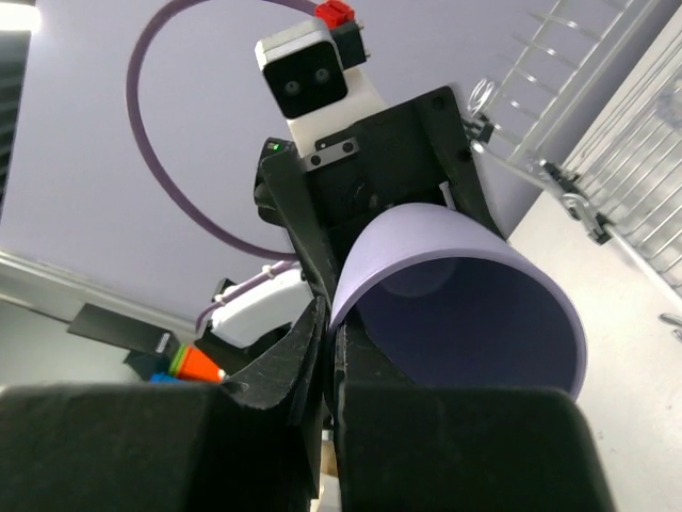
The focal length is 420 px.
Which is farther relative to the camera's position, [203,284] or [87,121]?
[203,284]

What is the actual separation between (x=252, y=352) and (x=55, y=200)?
512mm

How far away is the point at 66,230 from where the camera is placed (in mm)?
770

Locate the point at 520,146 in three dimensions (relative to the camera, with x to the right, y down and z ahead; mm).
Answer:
(194, -122, 473)

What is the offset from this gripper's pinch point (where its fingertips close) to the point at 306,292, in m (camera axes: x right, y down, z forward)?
(-0.037, 0.020, 0.268)

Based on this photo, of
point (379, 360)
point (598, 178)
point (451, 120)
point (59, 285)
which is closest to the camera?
point (379, 360)

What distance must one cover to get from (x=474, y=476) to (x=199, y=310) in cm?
89.7

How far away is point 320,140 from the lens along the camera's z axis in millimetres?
248

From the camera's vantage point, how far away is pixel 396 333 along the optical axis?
0.183 metres

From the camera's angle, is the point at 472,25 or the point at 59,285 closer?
the point at 472,25

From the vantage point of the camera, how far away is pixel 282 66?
8.58 inches

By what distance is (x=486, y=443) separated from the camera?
3.1 cm

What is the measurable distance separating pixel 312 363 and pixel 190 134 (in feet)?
2.314

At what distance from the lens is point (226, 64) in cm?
65.8

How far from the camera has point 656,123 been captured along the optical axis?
564 millimetres

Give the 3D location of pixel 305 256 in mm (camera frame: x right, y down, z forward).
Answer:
(-22, 1, 210)

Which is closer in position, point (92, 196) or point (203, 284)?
point (92, 196)

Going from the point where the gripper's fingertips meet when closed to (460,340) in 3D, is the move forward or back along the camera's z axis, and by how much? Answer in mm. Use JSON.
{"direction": "forward", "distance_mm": 24}

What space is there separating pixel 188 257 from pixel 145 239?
0.083 meters

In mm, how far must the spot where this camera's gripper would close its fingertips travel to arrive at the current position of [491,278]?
71

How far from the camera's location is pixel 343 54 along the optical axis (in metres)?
0.225

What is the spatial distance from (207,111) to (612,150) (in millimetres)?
638

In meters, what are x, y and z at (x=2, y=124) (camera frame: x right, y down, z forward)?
(-1.479, -0.552, 1.764)

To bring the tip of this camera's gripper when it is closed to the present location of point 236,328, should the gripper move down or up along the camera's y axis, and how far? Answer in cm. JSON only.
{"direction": "down", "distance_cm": 6.7}

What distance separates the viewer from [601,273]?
0.560m

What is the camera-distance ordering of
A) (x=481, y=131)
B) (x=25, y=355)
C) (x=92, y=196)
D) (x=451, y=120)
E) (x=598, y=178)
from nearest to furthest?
(x=451, y=120)
(x=481, y=131)
(x=598, y=178)
(x=92, y=196)
(x=25, y=355)

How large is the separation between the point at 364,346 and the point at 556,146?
750mm
